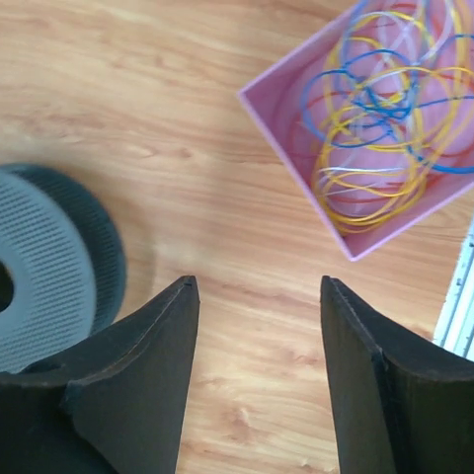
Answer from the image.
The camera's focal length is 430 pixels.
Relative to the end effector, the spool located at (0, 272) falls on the left.
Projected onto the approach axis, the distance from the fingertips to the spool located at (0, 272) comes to one hundred thirty-one millimetres.
